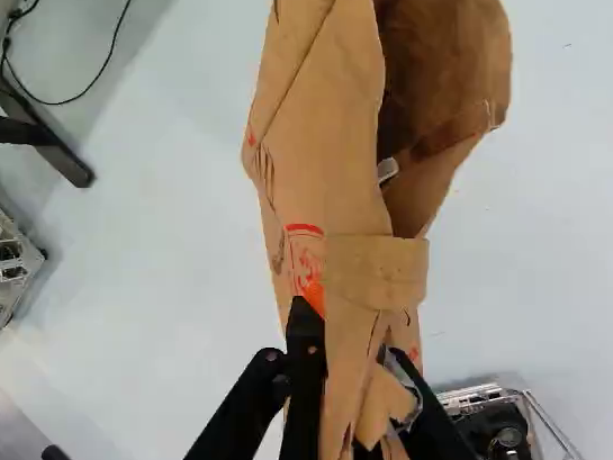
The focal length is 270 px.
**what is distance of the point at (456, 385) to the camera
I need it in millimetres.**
roughly 745 mm

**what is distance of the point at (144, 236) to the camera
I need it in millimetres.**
roughly 929 mm

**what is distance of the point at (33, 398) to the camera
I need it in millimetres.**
roughly 1159 mm

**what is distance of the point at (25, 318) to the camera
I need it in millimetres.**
roughly 1103 mm

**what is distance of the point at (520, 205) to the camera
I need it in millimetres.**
roughly 660 mm

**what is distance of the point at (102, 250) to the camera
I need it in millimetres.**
roughly 973 mm

